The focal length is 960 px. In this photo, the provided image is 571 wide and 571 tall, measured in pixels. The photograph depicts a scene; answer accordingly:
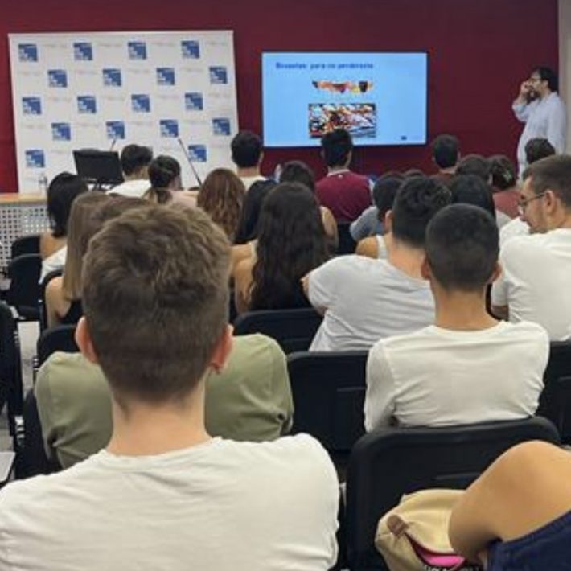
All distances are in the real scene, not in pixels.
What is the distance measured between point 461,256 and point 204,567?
1332 mm

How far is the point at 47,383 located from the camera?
1971 mm

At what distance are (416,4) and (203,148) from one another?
2788 mm

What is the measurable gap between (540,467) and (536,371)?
1283 mm

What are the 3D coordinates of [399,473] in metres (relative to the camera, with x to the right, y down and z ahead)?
(0.24, 0.40, 2.03)

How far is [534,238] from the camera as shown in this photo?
3156 mm

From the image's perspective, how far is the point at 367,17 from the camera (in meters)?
9.91

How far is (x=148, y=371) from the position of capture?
1.20 meters

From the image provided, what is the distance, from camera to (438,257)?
2350 millimetres

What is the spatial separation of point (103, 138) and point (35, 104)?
0.69m

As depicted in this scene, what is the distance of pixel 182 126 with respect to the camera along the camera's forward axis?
9.26 meters

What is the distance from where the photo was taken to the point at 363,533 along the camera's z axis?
6.84 feet

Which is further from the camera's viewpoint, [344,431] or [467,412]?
[344,431]

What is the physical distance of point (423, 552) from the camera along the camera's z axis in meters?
1.49

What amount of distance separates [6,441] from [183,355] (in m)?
3.24

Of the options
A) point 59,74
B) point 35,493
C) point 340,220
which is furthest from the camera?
point 59,74

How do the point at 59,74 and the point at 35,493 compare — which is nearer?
the point at 35,493

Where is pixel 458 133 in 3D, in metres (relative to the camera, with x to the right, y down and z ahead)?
(1.88, -1.65, 10.38)

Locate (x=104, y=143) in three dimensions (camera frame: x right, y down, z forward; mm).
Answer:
(-1723, -1355, 9141)

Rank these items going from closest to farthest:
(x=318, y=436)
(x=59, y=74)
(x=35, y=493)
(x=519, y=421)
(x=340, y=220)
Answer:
(x=35, y=493) < (x=519, y=421) < (x=318, y=436) < (x=340, y=220) < (x=59, y=74)

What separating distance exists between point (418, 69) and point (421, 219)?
725cm

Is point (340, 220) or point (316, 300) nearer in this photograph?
point (316, 300)

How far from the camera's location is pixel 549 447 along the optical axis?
1.05 m
